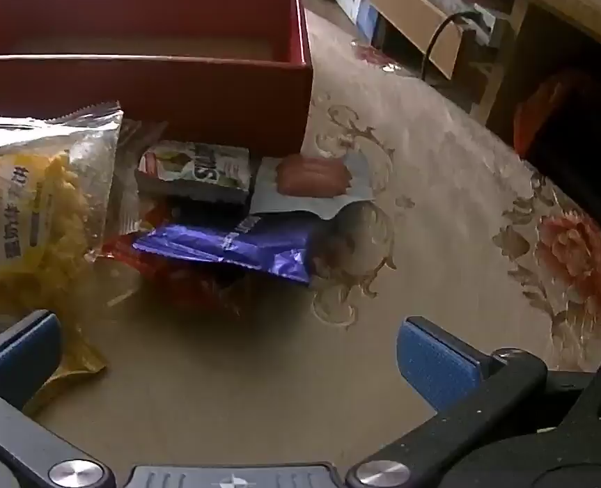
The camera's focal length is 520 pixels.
[request] Can you see whether the point at (411, 279) or the point at (141, 26) is farther from the camera?
[reply] the point at (141, 26)
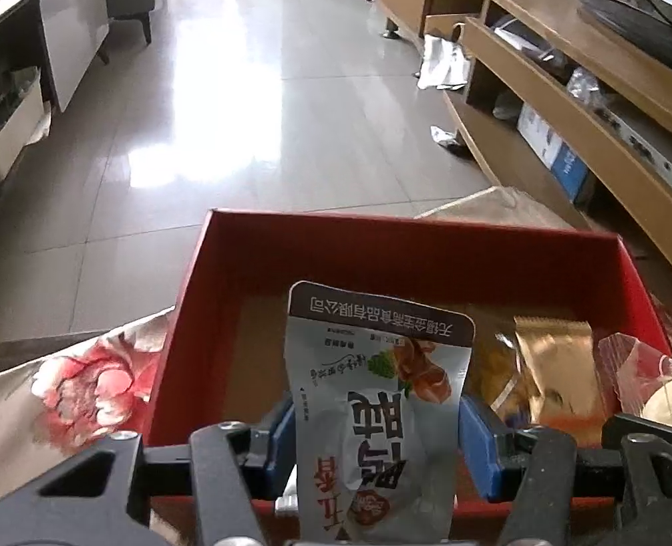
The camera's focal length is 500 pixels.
[request] Can you see whether the point at (310, 424) or the point at (379, 18) is farther from the camera?
[reply] the point at (379, 18)
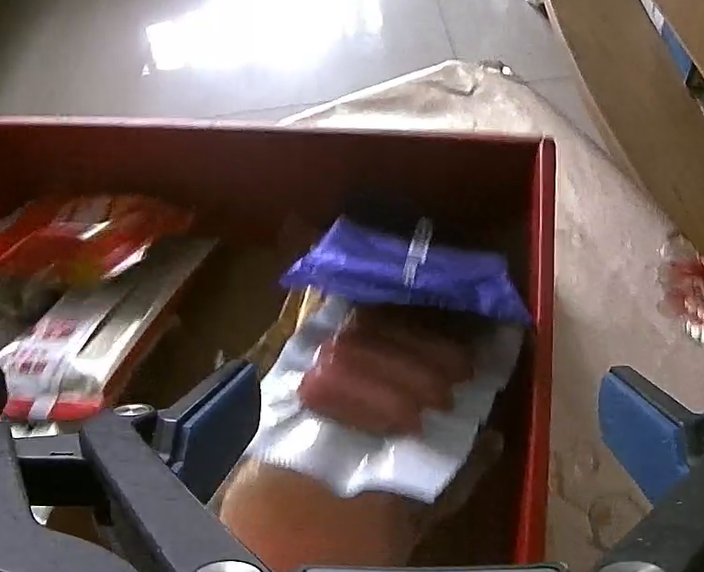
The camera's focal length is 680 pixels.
[request] Can you see whether the point at (38, 345) or the point at (180, 55) is farther from the camera?
[reply] the point at (180, 55)
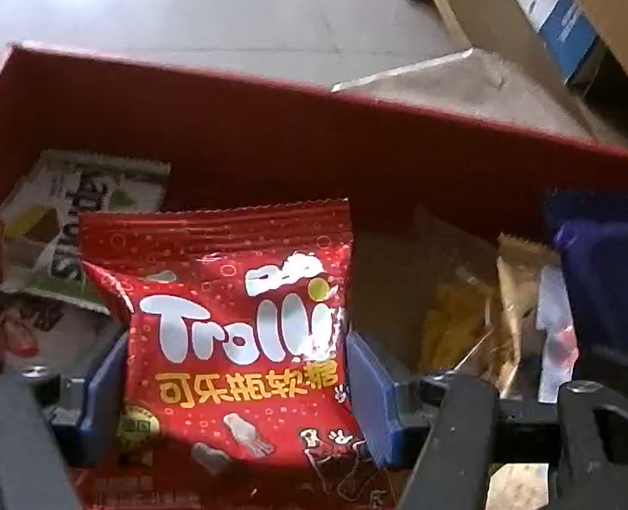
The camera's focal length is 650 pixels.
[request] Can you see whether the point at (204, 484) or the point at (369, 239) is farther from the camera?
[reply] the point at (369, 239)
